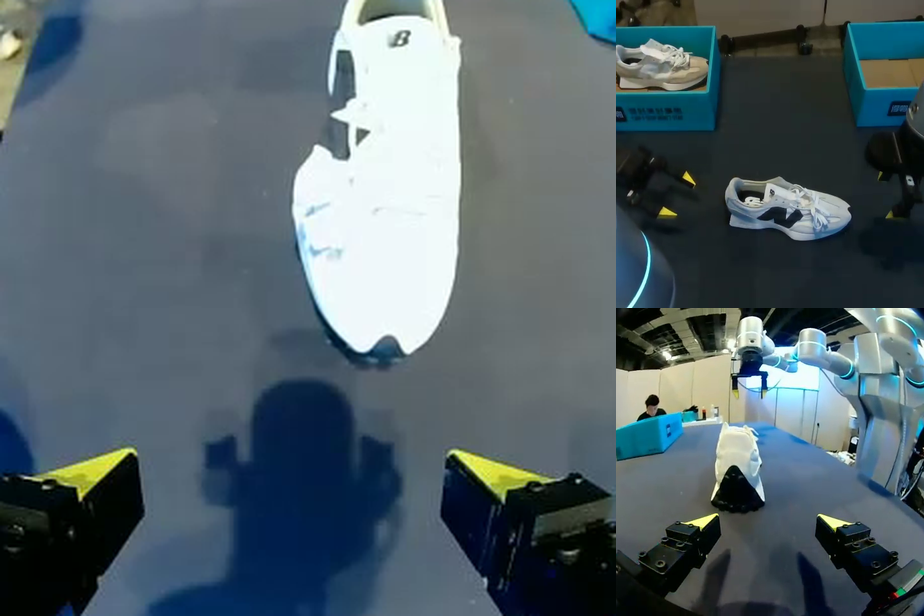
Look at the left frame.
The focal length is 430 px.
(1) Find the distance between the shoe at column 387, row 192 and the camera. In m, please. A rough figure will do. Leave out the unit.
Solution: 0.23
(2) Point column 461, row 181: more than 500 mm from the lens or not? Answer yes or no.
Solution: no
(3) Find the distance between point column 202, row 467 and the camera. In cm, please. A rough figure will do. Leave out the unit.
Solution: 28
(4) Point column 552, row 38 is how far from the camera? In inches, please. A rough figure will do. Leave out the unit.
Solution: 13
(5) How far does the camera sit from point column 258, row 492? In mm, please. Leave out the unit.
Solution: 276
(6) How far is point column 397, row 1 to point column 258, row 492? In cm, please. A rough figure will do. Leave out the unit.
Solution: 38
